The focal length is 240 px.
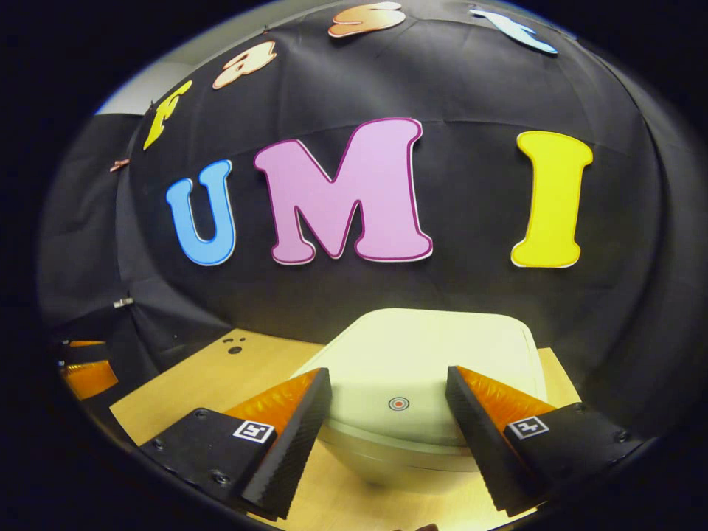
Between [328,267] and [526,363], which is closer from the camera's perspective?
[526,363]

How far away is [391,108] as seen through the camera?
333mm

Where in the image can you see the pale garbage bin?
(399, 465)

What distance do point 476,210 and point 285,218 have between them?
1.243ft

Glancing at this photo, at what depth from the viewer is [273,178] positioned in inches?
18.00

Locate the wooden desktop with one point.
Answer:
(208, 383)

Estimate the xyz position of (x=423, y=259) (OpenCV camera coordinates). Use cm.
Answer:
(13.0, -1.2, 43.1)

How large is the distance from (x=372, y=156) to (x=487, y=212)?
230 millimetres

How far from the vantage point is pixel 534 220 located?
0.323 metres

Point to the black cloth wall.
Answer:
(443, 88)

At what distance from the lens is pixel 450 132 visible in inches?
12.46

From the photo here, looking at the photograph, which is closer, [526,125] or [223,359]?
[526,125]

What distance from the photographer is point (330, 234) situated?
0.472 meters

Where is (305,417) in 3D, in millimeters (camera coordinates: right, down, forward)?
(-25, 79, 87)

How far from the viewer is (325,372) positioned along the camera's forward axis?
0.454 feet

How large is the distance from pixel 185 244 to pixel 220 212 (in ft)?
0.677

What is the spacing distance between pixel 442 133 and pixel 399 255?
0.269 meters

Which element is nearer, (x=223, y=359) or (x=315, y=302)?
(x=315, y=302)

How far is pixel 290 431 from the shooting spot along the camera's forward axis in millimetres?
70

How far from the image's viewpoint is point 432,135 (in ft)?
1.082
